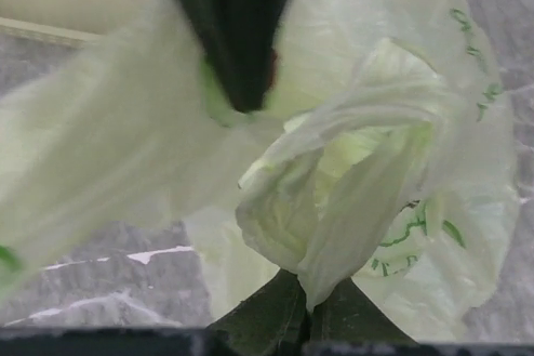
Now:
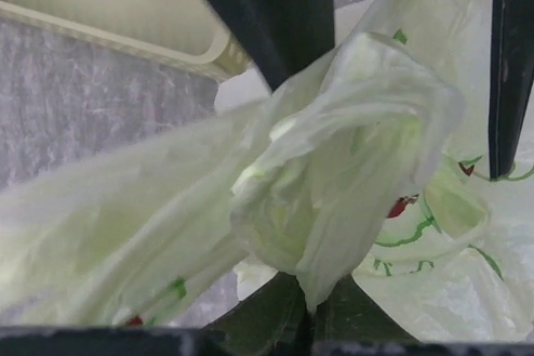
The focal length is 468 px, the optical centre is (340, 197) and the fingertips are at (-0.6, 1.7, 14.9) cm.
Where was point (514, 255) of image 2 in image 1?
[470, 217]
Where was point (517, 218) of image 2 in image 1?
[467, 179]
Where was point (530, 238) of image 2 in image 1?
[484, 198]
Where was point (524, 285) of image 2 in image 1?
[483, 245]
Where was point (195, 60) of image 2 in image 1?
[139, 42]
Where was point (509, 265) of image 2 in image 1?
[467, 228]
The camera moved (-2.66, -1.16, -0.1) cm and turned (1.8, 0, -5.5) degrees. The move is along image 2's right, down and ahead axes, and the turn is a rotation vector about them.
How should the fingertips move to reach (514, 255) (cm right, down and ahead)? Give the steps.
In image 1: (470, 217)
Lens distortion: small
With the camera's turn undone = (470, 217) rotated by (-1.8, 0, 5.5) degrees = (467, 244)
Parallax in x = 467 - 514 = -47 px
Pixels from centre = 467 - 340 = 127 px
Depth = (focal length * move right - pixels from centre * move ahead) / parallax = (468 * (-2.66) - 127 * (-0.1)) / (-47) = (-1244.88 - (-12.7)) / (-47) = -1232.18 / (-47) = 26.2 cm
Right of the camera = (x - centre x) * depth / focal length = (514 - 340) * 26.2 / 468 = 9.7 cm
Down from the camera = (y - centre y) * depth / focal length = (255 - 197) * 26.2 / 468 = 3.2 cm
From the fingertips = (right, down, depth) - fingertips = (9.7, 3.2, 26.2) - (-0.6, 1.7, 14.9) = (10.3, 1.5, 11.3) cm
Between the fingers? no
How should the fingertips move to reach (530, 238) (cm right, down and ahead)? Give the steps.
In image 1: (484, 198)
Lens distortion: small
With the camera's turn undone = (484, 198) rotated by (-1.8, 0, 5.5) degrees = (483, 227)
Parallax in x = 483 - 530 = -47 px
Pixels from centre = 483 - 340 = 143 px
Depth = (focal length * move right - pixels from centre * move ahead) / parallax = (468 * (-2.66) - 143 * (-0.1)) / (-47) = (-1244.88 - (-14.3)) / (-47) = -1230.58 / (-47) = 26.2 cm
Right of the camera = (x - centre x) * depth / focal length = (530 - 340) * 26.2 / 468 = 10.6 cm
Down from the camera = (y - centre y) * depth / focal length = (238 - 197) * 26.2 / 468 = 2.3 cm
From the fingertips = (right, down, depth) - fingertips = (10.6, 2.3, 26.2) - (-0.6, 1.7, 14.9) = (11.2, 0.6, 11.3) cm
Between the fingers? no
